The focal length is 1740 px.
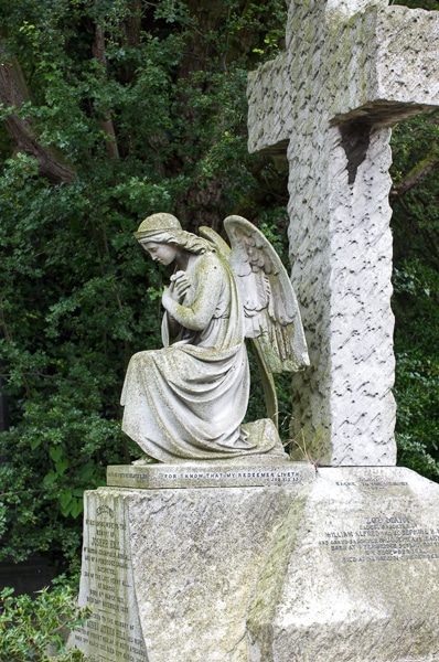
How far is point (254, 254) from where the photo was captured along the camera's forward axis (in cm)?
1163

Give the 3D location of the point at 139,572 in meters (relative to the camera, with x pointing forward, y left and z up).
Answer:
(9.94, 0.46, -1.38)

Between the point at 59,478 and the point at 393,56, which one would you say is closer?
the point at 393,56

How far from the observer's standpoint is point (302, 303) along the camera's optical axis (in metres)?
12.0

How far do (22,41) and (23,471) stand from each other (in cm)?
403

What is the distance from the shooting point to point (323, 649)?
9.71m

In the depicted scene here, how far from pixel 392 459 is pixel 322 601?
179cm

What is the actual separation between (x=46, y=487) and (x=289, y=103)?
194 inches

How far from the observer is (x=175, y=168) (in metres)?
17.6

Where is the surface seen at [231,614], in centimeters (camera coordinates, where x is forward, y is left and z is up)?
(1014, -7, -165)

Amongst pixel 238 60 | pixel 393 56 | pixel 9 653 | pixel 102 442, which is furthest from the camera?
pixel 238 60

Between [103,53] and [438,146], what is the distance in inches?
135

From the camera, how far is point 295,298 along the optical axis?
37.2 feet

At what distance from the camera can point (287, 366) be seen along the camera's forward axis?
11.4 metres

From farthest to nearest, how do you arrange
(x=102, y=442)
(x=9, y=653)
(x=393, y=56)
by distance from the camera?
(x=102, y=442)
(x=393, y=56)
(x=9, y=653)

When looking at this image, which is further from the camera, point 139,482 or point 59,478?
point 59,478

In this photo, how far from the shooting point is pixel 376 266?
11.6m

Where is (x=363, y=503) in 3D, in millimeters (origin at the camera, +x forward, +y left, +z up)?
(10651, -881, -1056)

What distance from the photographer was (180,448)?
416 inches

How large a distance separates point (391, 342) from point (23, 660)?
3591 mm

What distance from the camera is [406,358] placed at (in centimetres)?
1736

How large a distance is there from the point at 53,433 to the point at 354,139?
476 cm

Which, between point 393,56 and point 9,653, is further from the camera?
point 393,56
